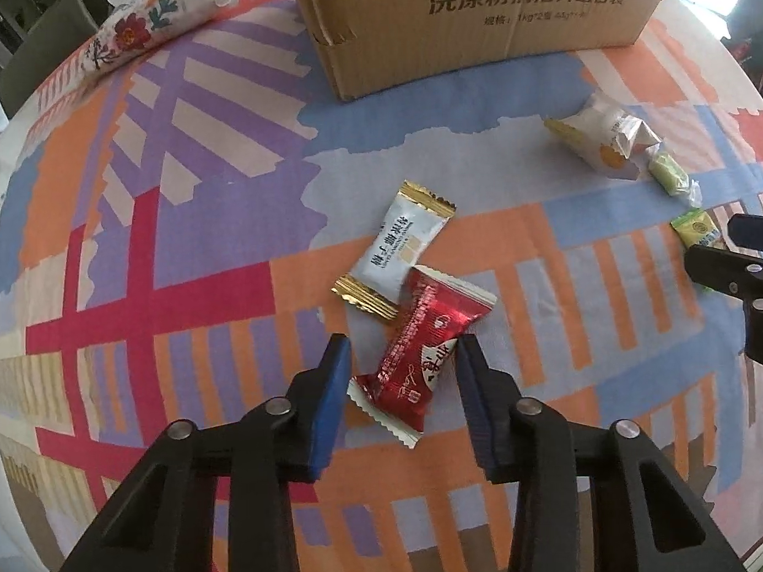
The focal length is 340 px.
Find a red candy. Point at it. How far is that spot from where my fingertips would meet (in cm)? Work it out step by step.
Where the fingertips would meet: at (401, 346), depth ≈ 13.1 cm
Red candy: at (444, 305), depth ≈ 12.2 cm
Forward = object depth − fingertip depth = 12.2 − 13.1 = -0.9 cm
Right of the fingertips ≈ 1.6 cm
Down from the fingertips ≈ -1.8 cm
Straight-line distance = √(forward² + right² + down²) = √((-0.9)² + 1.6² + (-1.8)²) = 2.6 cm
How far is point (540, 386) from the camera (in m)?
0.124
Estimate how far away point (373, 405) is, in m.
0.112
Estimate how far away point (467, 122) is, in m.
0.161
